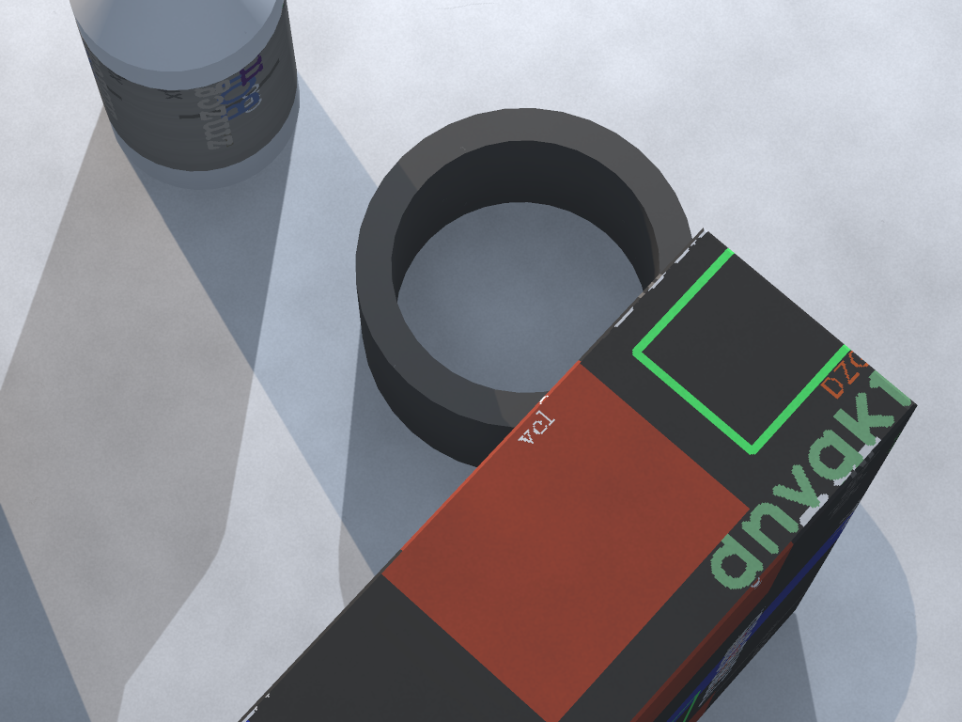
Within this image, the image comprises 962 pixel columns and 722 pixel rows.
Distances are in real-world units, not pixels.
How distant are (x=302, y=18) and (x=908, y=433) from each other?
228 millimetres

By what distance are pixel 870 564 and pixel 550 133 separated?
15.6cm

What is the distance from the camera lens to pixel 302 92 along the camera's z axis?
2.536 ft

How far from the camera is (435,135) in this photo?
2.351ft

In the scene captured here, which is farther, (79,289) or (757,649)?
(79,289)

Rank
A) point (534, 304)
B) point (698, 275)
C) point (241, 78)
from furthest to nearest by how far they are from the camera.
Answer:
point (534, 304) > point (241, 78) > point (698, 275)

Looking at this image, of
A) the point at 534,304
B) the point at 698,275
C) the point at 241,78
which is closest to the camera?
the point at 698,275

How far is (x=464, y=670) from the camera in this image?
0.511 meters

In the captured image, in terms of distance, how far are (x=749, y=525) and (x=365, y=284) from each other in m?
0.210

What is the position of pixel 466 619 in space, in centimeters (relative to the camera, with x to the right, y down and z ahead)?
(-0.3, 5.3, 51.4)

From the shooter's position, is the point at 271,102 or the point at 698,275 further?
the point at 271,102

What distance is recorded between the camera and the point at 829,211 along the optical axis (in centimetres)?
76.2

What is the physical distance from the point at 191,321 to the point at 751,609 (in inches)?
9.89

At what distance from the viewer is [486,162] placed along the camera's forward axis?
0.728m

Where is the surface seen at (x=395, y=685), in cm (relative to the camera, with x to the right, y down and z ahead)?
(-1.7, 6.6, 51.0)

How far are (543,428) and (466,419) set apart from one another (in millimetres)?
167

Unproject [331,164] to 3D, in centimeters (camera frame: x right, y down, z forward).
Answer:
(-4.6, -6.0, 76.6)

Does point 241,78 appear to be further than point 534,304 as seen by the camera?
No

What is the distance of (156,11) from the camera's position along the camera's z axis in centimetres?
66.9

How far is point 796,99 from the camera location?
0.774 m

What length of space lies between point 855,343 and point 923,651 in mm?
95

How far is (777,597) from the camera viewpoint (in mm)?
606

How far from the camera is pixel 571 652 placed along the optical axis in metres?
0.512
